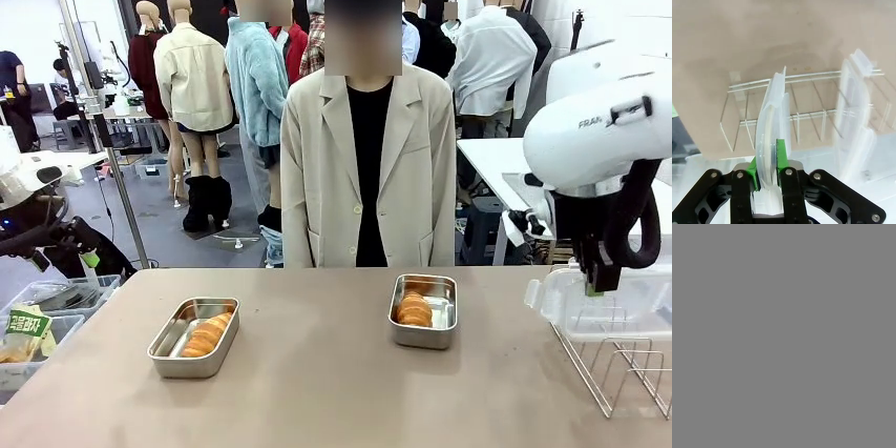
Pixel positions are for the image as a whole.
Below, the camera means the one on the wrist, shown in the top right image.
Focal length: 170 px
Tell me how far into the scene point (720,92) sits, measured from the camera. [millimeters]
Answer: 311 mm
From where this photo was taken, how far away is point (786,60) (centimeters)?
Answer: 28.2 cm
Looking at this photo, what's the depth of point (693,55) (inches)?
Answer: 10.3 in
